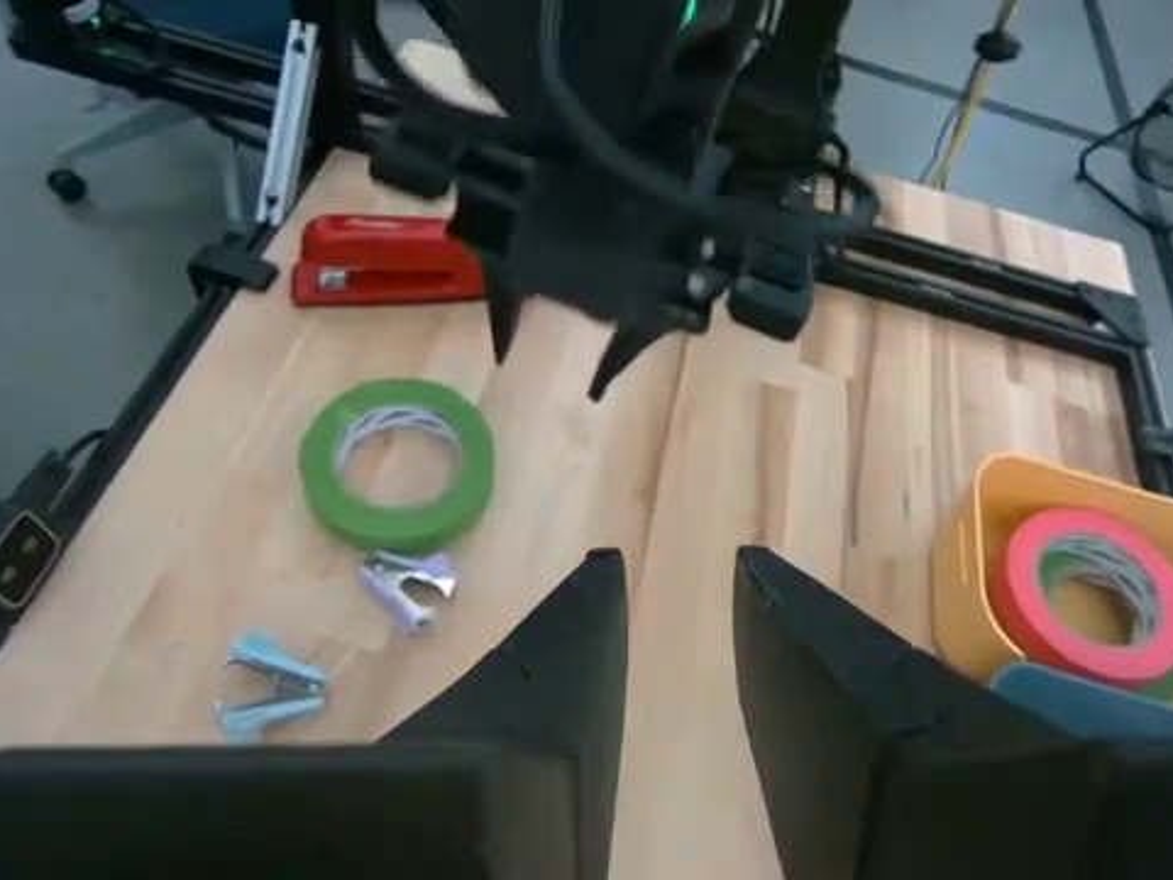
Query: If the photo were a map with north at the top, would the green tape roll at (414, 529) be south of the red stapler?
Result: yes
Query: If a gradient fades the image to black at its bottom edge, which of the red stapler or the green tape roll would be dimmed more?
Result: the green tape roll
Query: Moving the red stapler which way, left or right, would make it less off-centre in the picture?
Result: right
